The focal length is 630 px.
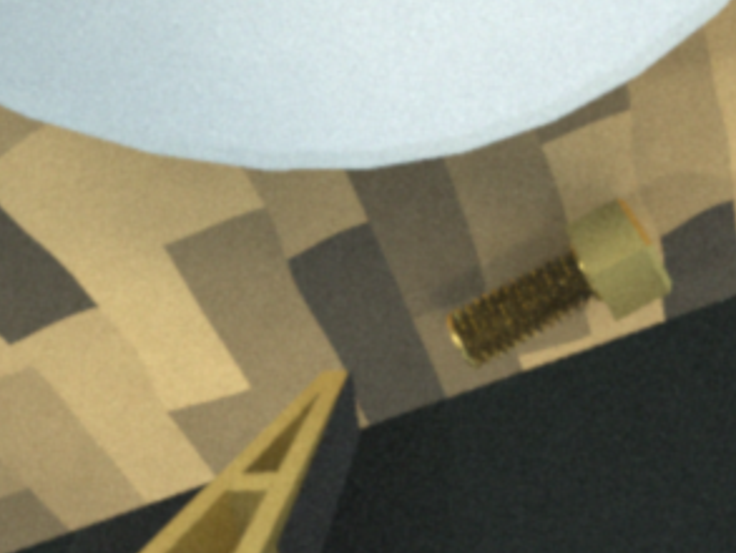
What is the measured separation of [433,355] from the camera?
0.173m

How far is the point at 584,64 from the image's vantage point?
99mm

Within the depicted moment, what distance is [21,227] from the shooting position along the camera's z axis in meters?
0.158

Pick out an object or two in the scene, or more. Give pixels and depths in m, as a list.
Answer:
- bolt (551,292): 0.141 m

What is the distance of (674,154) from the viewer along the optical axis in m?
0.140

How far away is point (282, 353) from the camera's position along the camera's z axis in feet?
0.569
